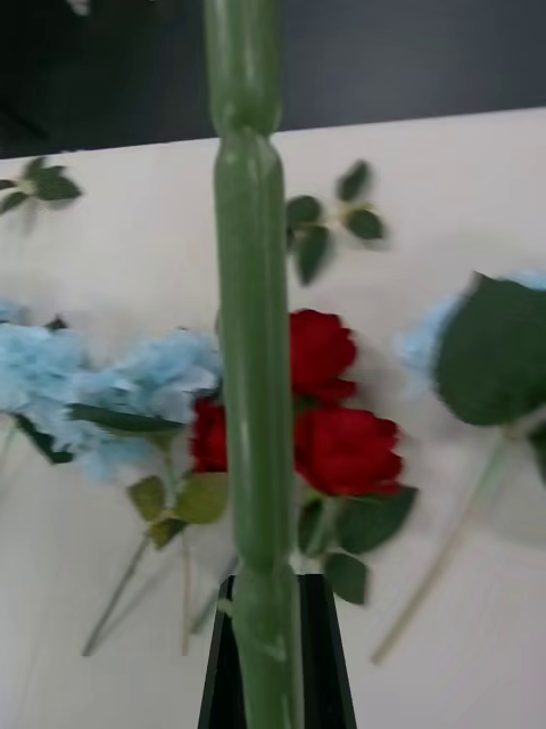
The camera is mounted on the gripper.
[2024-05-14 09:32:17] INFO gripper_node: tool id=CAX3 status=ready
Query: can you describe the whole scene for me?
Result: several fake-looking flowers, some red and some light blue, are spread out on a white surface with their stems and green leaves. a thick green stalk-like thing runs vertically through the middle, very close to the camera, and partly blocks the view. the area beyond the white surface is dark, and the picture is a bit blurry.
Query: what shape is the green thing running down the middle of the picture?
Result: long, thin and jointed, like a bamboo stalk
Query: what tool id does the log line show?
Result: CAX3
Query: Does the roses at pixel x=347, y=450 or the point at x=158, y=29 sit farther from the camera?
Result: The point at x=158, y=29.
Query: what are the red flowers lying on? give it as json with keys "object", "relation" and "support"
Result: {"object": "red flowers", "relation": "on", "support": "white surface"}
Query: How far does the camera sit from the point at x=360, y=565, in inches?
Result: 13.7 inches.
